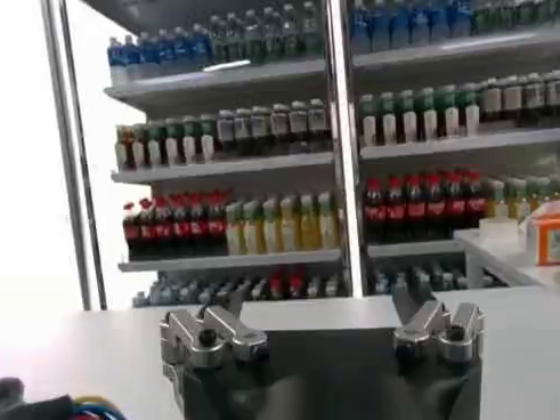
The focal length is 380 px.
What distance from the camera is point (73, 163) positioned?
2.282 metres

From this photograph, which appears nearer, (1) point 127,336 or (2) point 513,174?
(1) point 127,336

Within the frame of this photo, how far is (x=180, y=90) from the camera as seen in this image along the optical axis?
1.537 meters

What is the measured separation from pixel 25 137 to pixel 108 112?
56.9 cm

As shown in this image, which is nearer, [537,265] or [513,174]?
[537,265]

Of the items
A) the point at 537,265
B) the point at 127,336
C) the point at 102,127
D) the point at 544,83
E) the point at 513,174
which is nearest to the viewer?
the point at 127,336

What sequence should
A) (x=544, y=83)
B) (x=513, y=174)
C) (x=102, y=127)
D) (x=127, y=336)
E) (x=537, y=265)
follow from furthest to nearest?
(x=102, y=127), (x=513, y=174), (x=544, y=83), (x=537, y=265), (x=127, y=336)

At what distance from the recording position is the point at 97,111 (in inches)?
88.05

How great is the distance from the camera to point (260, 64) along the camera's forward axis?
148.7 centimetres

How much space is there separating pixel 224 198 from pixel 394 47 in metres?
0.874

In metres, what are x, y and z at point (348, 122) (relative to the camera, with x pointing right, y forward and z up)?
(0.229, 1.247, 0.289)

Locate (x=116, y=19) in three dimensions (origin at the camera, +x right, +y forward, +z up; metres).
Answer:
(-0.713, 1.723, 0.833)

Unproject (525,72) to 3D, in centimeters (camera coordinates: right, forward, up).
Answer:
(103.0, 150.7, 57.8)

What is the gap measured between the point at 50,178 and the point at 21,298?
31.28 inches

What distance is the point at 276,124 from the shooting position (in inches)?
56.96

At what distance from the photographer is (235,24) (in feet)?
4.866

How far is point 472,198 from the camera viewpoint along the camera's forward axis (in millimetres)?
1295

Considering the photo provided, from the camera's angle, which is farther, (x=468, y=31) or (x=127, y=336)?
(x=468, y=31)

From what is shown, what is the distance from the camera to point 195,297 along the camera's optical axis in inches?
60.52

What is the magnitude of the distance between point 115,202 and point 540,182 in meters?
2.117

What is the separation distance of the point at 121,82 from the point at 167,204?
0.535 m

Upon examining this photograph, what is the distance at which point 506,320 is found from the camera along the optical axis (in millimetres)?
480

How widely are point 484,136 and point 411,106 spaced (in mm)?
276
